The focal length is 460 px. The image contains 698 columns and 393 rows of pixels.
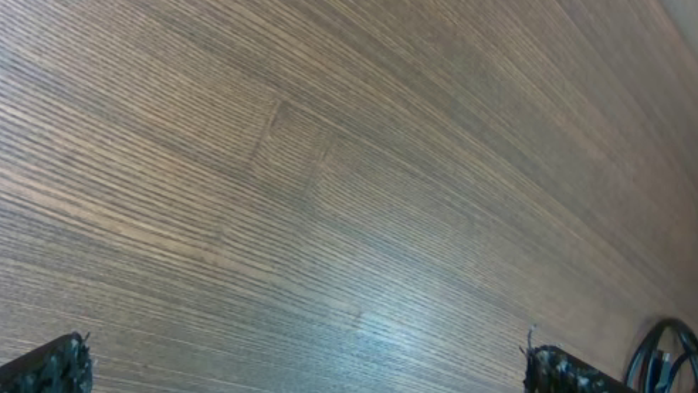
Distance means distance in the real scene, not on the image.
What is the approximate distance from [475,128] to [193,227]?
8.08 inches

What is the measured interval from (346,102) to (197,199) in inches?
4.01

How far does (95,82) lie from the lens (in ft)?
0.635

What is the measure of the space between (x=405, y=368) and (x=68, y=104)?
0.249m

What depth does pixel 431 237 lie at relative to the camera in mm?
311

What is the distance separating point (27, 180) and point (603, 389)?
0.680ft

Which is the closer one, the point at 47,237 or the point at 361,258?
the point at 47,237

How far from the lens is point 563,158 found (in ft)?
1.269

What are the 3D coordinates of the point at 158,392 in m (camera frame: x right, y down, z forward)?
(-0.093, 0.096, 0.216)

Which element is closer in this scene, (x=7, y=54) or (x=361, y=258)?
(x=7, y=54)

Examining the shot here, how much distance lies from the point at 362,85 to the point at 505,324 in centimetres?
21.7

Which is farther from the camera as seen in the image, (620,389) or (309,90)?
(309,90)

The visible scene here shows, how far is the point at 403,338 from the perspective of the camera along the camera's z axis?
11.94 inches

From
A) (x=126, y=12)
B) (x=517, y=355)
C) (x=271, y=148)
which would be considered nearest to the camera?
(x=126, y=12)

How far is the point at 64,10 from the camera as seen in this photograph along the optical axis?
0.185 metres

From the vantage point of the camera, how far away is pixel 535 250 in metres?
0.375

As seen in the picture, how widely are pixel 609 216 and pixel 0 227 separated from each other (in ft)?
1.498

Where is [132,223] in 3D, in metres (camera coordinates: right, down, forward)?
(-0.100, 0.012, 0.206)

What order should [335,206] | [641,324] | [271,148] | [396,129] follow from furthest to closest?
[641,324] → [396,129] → [335,206] → [271,148]

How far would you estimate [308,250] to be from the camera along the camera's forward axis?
259mm

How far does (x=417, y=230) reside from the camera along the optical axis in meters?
0.304

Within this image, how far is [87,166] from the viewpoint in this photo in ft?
0.635

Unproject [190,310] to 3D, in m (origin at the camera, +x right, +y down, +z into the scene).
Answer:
(-0.079, 0.056, 0.223)
